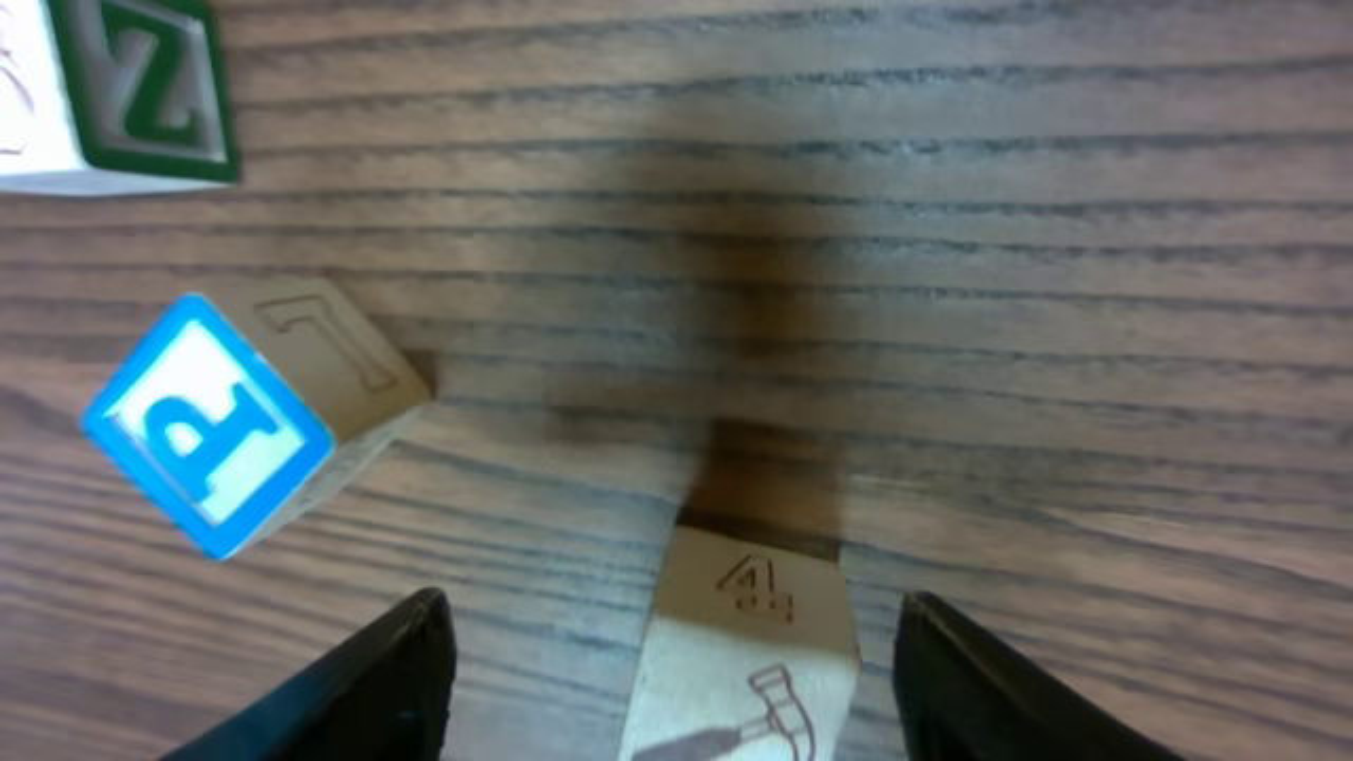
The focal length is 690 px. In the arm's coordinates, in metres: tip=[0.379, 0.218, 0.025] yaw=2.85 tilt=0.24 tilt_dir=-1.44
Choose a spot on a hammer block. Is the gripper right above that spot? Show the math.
Hammer block: pixel (753, 633)
Where the gripper would land: (669, 629)
Offset right in the image ≈ 0.011 m
Offset up in the image ≈ 0.000 m
Image right, in the arm's axes = (cos(yaw), sin(yaw)) = (cos(2.85), sin(2.85)) = (-0.958, 0.287)
Image up, in the arm's axes = (-sin(yaw), cos(yaw)) = (-0.287, -0.958)
Move = offset right × image right + offset up × image up = 0.011 × (-0.958, 0.287) + 0.000 × (-0.287, -0.958) = (-0.011, 0.003) m
Target = tip + move = (0.379, 0.218) + (-0.011, 0.003) = (0.368, 0.221) m
Length of the move = √((-0.011)² + 0.003²) = 0.011 m
Lined up (within 0.02 m)? 0.011 < 0.02, so yes
